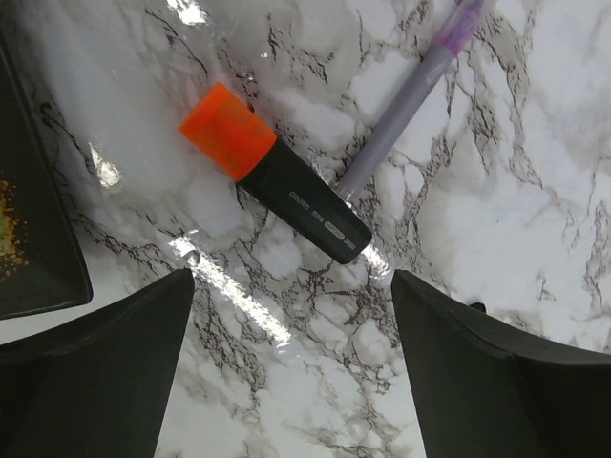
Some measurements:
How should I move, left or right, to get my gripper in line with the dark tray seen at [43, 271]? left
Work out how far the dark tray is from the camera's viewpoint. ~153 millimetres
